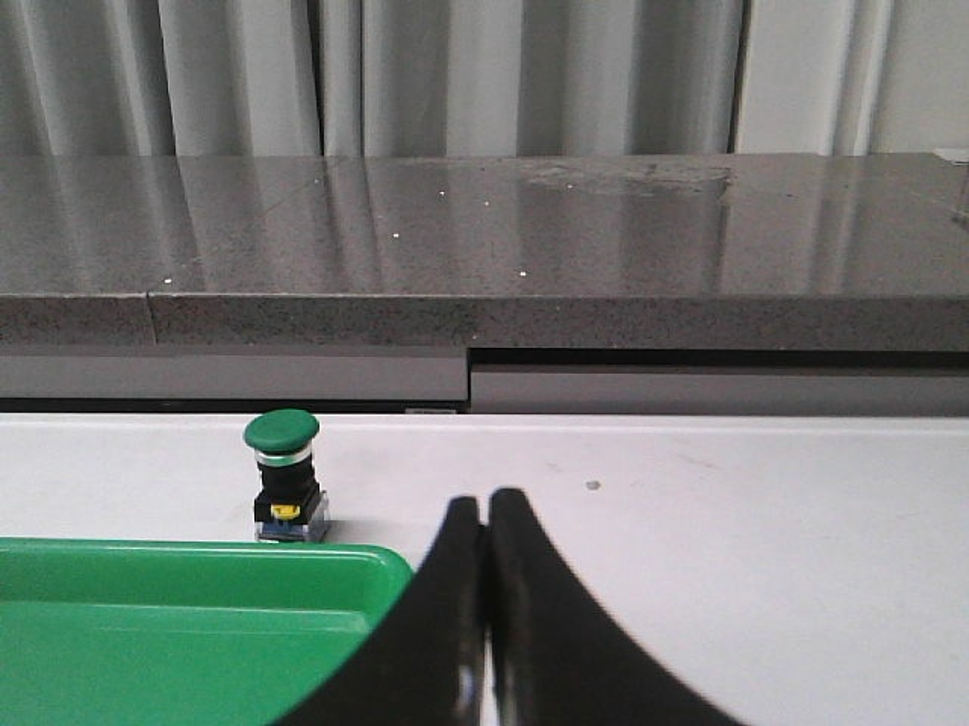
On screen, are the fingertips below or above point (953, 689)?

In the photo, the fingertips are above point (953, 689).

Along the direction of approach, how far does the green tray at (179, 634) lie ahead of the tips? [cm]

About 19.1cm, forward only.

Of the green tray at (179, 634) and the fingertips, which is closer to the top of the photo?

The fingertips are closer to the top edge than the green tray at (179, 634).

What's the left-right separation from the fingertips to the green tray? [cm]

It's 14.9cm to the left.

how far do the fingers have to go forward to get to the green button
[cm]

25.1cm or so.

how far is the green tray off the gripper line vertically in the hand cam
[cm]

Approximately 18.6cm down.

